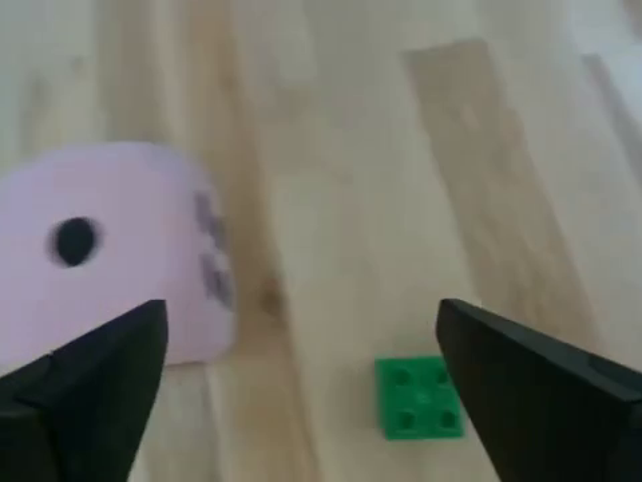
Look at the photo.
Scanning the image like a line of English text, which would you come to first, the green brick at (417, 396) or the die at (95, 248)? the die
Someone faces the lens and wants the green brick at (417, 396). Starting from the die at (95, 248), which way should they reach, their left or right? left
